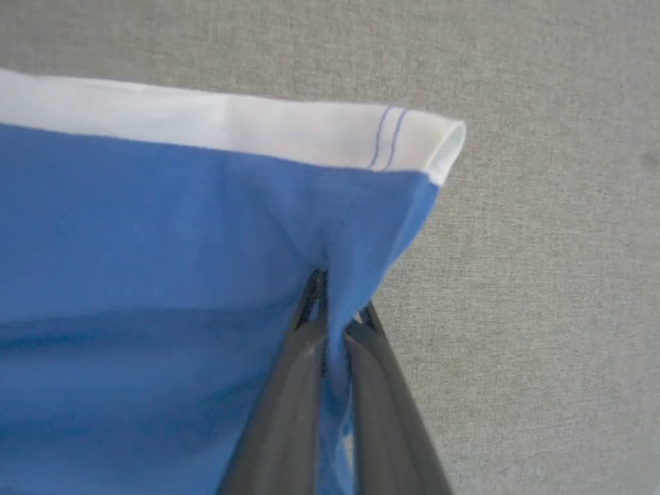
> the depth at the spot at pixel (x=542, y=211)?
Approx. 14.8 cm.
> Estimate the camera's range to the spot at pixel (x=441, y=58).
Approx. 13.6 cm.
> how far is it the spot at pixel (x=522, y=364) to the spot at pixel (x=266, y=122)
Approx. 14.4 cm.
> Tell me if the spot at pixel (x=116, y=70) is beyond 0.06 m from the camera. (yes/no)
Yes.
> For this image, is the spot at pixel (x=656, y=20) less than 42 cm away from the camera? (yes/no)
Yes.
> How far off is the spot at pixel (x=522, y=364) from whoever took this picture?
Approx. 14.9 cm.
